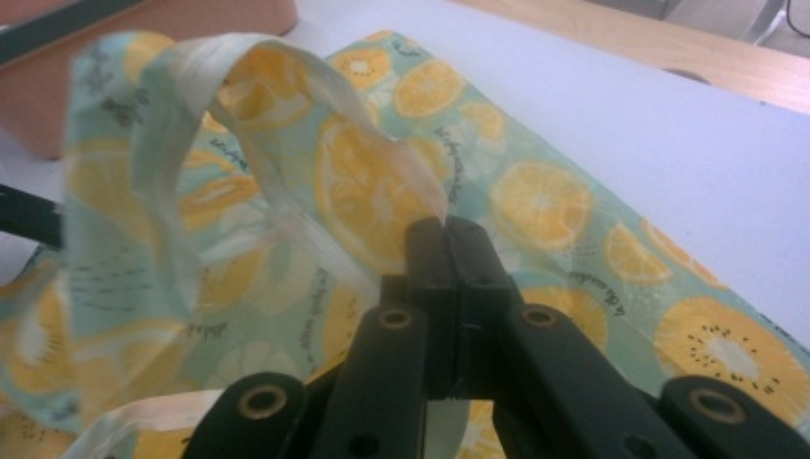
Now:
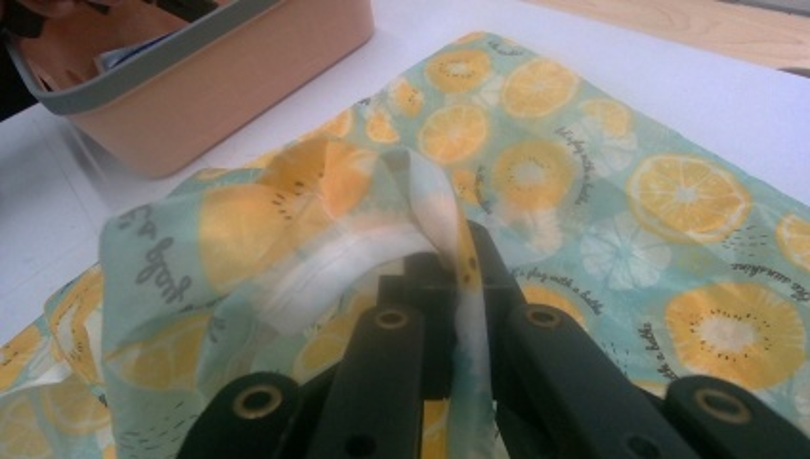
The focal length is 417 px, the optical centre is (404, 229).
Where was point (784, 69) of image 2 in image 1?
[666, 69]
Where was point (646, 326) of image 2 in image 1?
hidden
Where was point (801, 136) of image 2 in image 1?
[674, 125]
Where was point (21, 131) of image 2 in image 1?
out of view
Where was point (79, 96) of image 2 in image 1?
out of view
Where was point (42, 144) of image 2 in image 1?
out of view
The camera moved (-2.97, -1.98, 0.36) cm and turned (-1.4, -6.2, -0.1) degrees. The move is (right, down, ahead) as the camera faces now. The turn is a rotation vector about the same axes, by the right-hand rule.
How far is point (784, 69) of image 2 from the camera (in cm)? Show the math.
Match in image 1: (666, 69)
Lens distortion: small
With the camera's turn undone = (666, 69) rotated by (1.4, 6.2, 0.1) degrees = (737, 44)
Shift in x = 737 - 784 = -47 px
Pixels from centre = 737 - 404 = 333 px
Depth = (focal length · move right - pixels from centre · move ahead) / shift = (417 · (-2.97) - 333 · 0.36) / (-47) = (-1238.49 - 119.88) / (-47) = -1358.37 / (-47) = 28.9 cm
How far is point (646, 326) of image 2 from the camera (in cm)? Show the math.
Match in image 1: hidden, so can't triangulate
Depth by eye ≈ 17.5 cm
